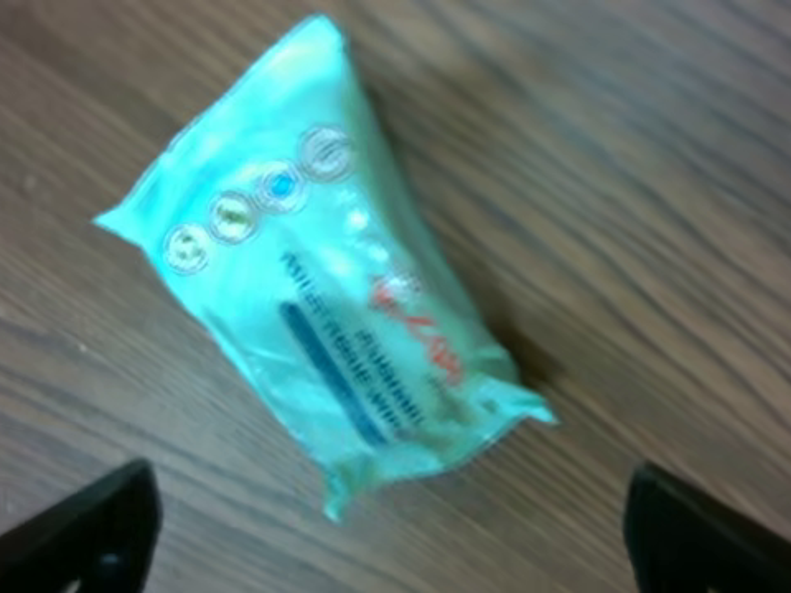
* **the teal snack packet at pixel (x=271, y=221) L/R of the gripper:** left
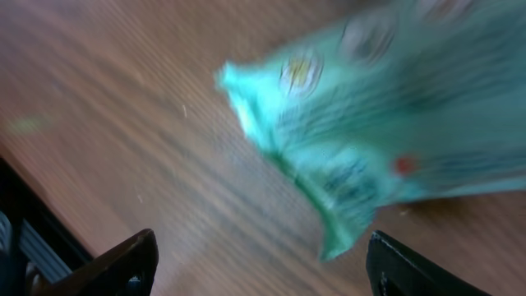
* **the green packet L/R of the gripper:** right
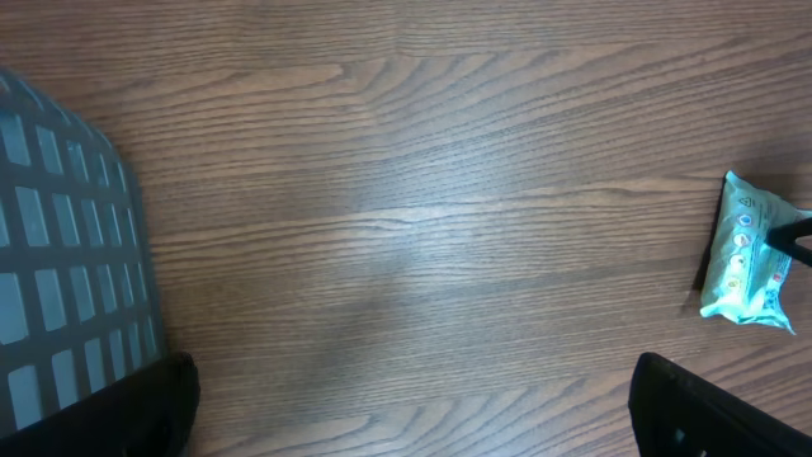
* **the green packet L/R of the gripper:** right
